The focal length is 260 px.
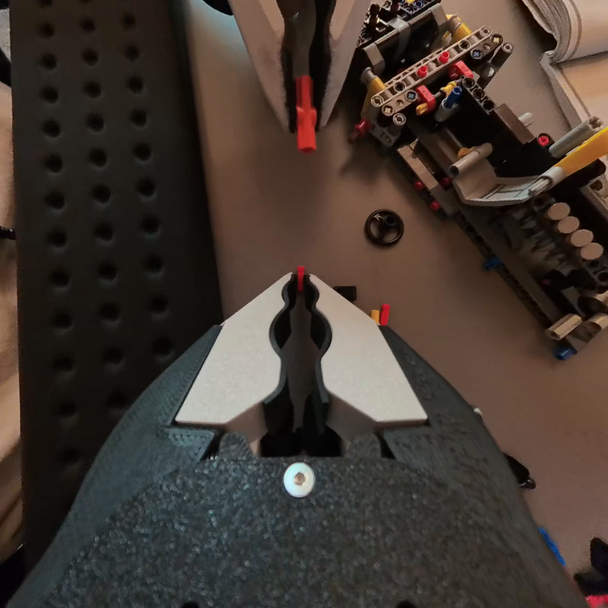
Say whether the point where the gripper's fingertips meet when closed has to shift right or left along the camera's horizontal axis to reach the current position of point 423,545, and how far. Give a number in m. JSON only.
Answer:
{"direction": "right", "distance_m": 0.020}

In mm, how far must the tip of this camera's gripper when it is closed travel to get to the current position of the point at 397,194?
83

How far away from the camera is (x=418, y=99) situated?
14.7cm

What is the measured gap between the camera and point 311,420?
0.469 ft

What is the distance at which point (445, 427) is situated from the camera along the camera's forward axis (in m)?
0.062

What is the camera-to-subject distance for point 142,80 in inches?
5.81

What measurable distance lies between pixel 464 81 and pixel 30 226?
0.790 feet

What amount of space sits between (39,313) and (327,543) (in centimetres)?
16.4

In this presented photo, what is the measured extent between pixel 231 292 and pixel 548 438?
7.86 inches

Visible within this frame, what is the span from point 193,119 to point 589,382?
28.6 cm

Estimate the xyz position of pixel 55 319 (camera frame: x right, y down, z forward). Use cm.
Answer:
(-12.4, 0.7, 12.7)

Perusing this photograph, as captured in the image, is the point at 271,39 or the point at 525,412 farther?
the point at 525,412

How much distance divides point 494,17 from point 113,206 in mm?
287

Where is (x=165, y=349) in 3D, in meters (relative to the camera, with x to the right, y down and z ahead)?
(-0.069, 0.023, 0.127)

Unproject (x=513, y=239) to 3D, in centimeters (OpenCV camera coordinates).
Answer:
(12.0, -3.7, 14.6)

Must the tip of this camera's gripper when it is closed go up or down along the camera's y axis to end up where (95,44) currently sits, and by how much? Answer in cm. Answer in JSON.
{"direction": "up", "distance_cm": 13.6}

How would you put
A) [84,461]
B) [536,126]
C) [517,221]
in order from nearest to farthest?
[84,461], [517,221], [536,126]

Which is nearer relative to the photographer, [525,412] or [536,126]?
[525,412]

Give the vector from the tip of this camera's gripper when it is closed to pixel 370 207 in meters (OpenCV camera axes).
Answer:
(0.043, -0.046, 0.010)

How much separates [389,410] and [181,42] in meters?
0.241

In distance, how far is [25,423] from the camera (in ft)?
0.394

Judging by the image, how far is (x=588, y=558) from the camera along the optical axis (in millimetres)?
136

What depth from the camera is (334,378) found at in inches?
2.96

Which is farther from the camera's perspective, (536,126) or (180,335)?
(536,126)

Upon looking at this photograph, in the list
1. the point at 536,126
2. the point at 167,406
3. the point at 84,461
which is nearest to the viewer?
the point at 167,406

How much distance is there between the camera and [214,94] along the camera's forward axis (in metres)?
0.170

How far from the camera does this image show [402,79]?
5.65 inches
